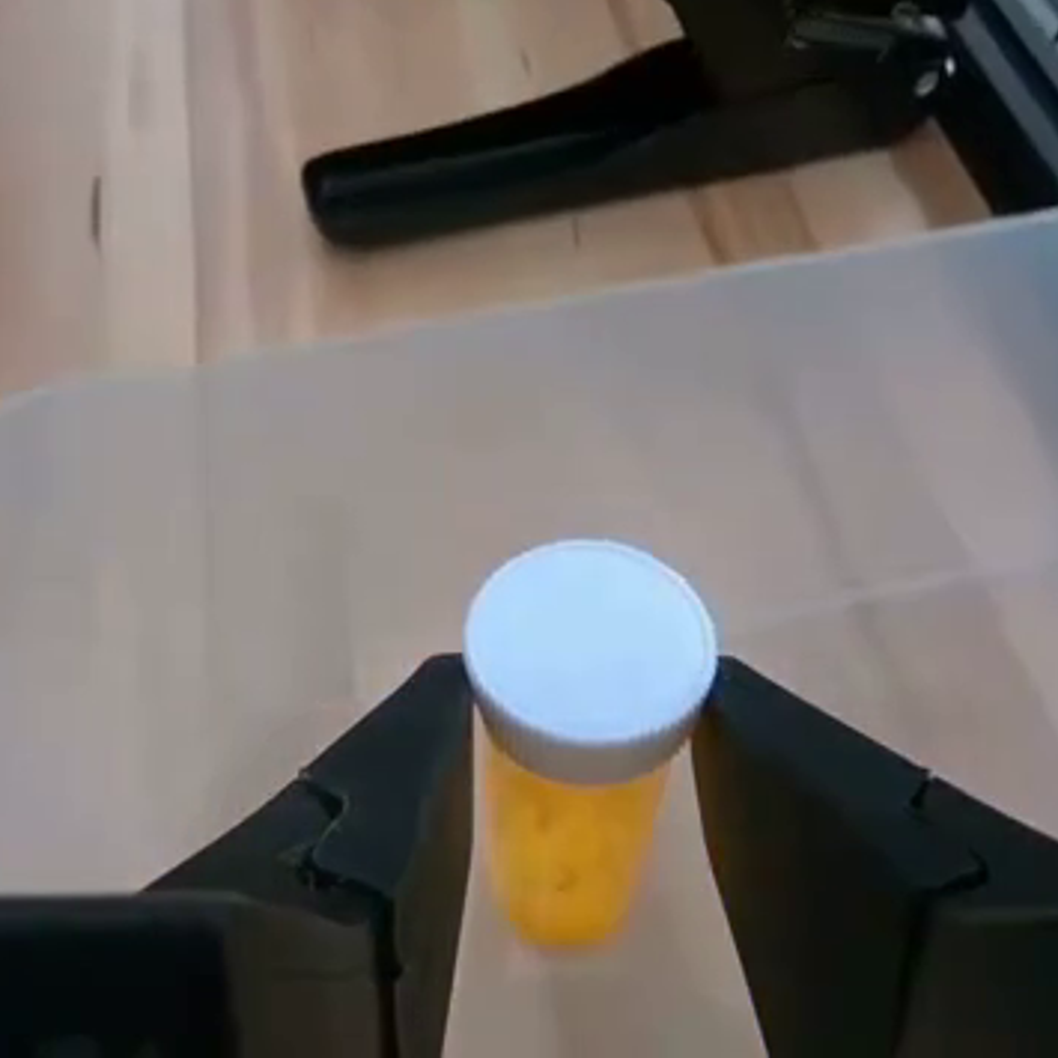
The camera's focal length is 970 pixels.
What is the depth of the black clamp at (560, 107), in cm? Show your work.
True size ≈ 13.5 cm
Edges: (329, 152), (947, 32)
Size in the image = √((947 − 329)² + (152 − 32)²) = 630 px
Depth = focal length × true size / size in the image = 970 × 13.5 / 630 = 20.8 cm
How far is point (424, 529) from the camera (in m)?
0.181
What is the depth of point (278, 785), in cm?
15.9
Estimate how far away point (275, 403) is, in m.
0.103
